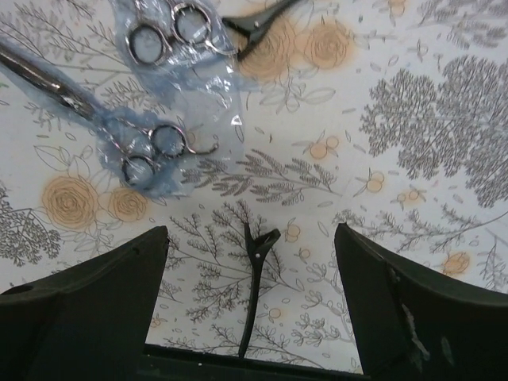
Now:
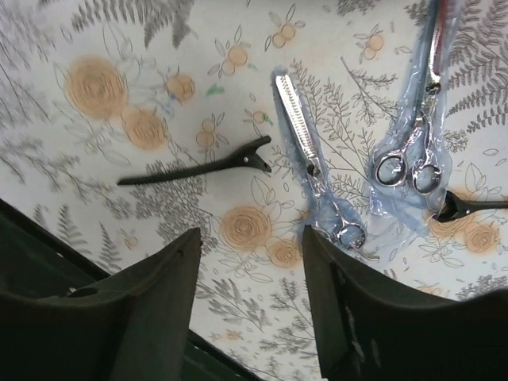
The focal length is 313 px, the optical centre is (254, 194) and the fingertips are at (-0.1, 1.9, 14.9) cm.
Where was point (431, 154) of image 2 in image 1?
out of view
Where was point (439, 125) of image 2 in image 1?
out of view
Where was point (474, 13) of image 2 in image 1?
out of view
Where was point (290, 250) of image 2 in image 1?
[129, 197]
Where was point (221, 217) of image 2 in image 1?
[41, 206]
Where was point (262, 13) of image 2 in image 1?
out of view
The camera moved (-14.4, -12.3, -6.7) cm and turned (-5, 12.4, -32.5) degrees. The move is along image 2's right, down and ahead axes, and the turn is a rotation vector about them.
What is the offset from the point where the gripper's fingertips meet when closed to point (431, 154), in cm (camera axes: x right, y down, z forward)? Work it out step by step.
Same point in image 1: out of view, so can't triangulate
Depth ≈ 23.2 cm
Right of the camera ≈ 13.3 cm
Down from the camera ≈ -3.0 cm
From the fingertips = (right, down, depth) - fingertips = (13.3, -3.0, 23.2) - (-0.1, 1.9, 14.9) = (13.4, -4.9, 8.3) cm
Would closing now pinch that exact spot? no
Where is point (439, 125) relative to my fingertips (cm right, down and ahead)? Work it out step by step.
Same point in image 1: out of view, so can't triangulate
Depth ≈ 22.5 cm
Right of the camera ≈ 13.5 cm
Down from the camera ≈ -5.0 cm
From the fingertips = (right, down, depth) - fingertips = (13.5, -5.0, 22.5) - (-0.1, 1.9, 14.9) = (13.6, -6.9, 7.6) cm
Would closing now pinch that exact spot? no
